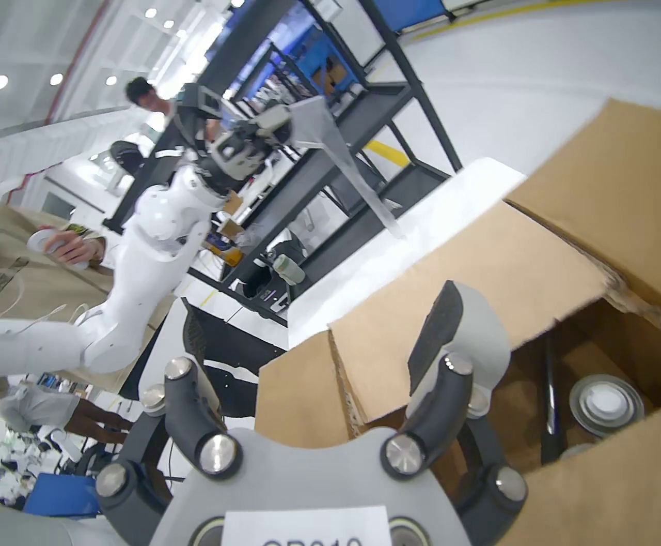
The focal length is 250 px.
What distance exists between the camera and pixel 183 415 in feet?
0.22

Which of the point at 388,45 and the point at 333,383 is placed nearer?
the point at 333,383

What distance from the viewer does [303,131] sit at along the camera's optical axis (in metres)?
0.34

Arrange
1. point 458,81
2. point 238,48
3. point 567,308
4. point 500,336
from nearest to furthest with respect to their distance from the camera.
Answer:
point 500,336
point 567,308
point 238,48
point 458,81

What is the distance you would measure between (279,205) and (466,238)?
664 millimetres

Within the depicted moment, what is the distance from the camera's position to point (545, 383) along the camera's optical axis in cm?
26.1

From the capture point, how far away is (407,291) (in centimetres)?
26.5

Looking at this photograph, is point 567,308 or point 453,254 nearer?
point 567,308

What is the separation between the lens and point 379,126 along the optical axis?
60.8 centimetres

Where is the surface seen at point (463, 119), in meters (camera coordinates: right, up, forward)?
(0.940, 1.049, 1.534)

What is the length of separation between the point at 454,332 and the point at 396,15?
4.07 m

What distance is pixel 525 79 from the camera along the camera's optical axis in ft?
4.33

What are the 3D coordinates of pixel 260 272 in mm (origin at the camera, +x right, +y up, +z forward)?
(-379, 28, 1551)

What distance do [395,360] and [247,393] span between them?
886mm

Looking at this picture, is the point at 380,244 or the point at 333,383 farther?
the point at 380,244

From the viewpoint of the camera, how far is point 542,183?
0.20 metres

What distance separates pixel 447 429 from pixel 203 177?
400 mm

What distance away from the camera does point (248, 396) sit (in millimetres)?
971

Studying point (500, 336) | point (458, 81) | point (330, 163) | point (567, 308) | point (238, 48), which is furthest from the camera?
point (458, 81)

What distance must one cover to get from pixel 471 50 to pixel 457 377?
2.93 meters

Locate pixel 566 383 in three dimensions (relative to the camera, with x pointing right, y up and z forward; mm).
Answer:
(264, -110, 249)

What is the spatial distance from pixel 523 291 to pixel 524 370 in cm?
16.0

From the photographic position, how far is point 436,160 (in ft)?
5.00
